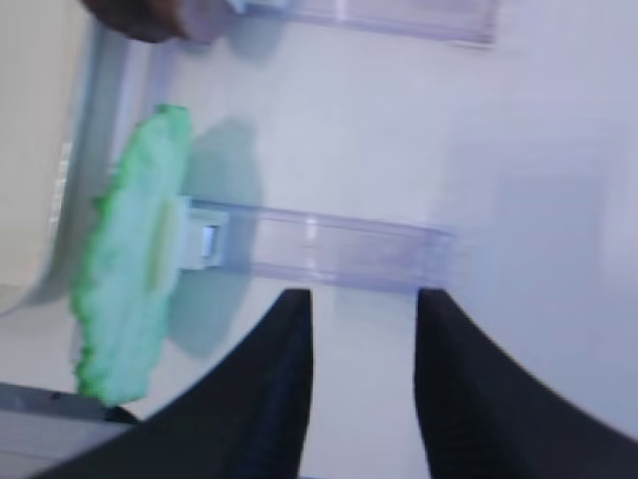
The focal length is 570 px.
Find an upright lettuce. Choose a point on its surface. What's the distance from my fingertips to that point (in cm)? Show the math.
Where the fingertips would meet: pixel (363, 368), depth ~ 11.9 cm
Upright lettuce: pixel (132, 255), depth ~ 21.1 cm
Forward = object depth - fingertip depth = 21.1 - 11.9 = 9.2 cm
Right of the fingertips ~ -8.5 cm
Down from the fingertips ~ -1.6 cm
Straight-line distance = sqrt(forward**2 + right**2 + down**2) = sqrt(9.2**2 + (-8.5)**2 + (-1.6)**2) = 12.6 cm
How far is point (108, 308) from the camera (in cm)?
20.1
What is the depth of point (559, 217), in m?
0.282
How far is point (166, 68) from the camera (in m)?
0.285
